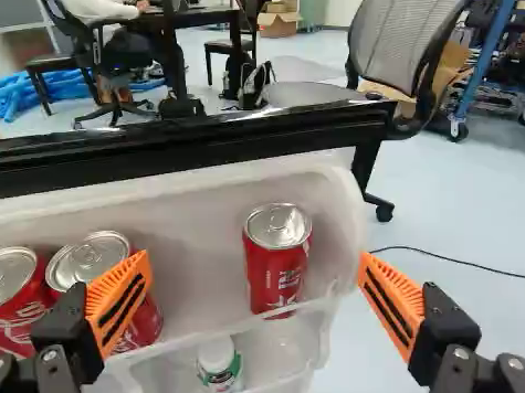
The way the white cap at <214, 357> must go, vertically in the frame, to land at the red can at <279, 229> is up.
The depth of the white cap at <214, 357> relative to the dark can at <82, 262>, from the camera's perspective: farther.
From the red can at <279, 229>, the spot where the dark can at <82, 262> is lies, in the camera's frame, 13.9 cm left, 2.1 cm down and 2.4 cm back.
Moving the white cap at <214, 357> over to the dark can at <82, 262> requires a horizontal shift in the frame to the left.
